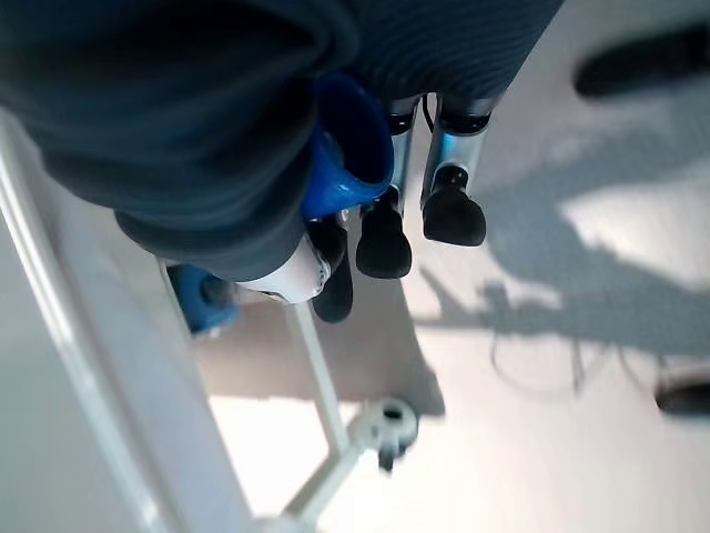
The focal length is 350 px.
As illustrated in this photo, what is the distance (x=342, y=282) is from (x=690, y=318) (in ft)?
1.910

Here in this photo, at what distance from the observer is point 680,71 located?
410mm

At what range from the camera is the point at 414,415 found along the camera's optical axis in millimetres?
725

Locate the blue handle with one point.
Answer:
(343,156)

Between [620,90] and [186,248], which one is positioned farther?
[620,90]

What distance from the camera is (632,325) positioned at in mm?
505

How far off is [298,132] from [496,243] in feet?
1.845

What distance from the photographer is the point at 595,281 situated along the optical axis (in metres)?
0.514

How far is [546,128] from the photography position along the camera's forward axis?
0.494m

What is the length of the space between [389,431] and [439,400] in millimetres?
125

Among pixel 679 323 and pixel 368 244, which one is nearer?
pixel 368 244

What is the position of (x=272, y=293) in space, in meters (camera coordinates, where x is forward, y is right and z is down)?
(0.113, -0.021, 0.003)

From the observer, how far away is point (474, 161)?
137mm

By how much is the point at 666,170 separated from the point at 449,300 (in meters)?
0.334

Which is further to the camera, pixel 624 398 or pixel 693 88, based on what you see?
pixel 624 398

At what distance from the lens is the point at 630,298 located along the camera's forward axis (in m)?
0.498

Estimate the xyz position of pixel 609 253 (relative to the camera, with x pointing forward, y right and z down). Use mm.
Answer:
(498, 386, -42)

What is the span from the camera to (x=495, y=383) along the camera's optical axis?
2.045 feet

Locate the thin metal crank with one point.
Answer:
(322, 388)
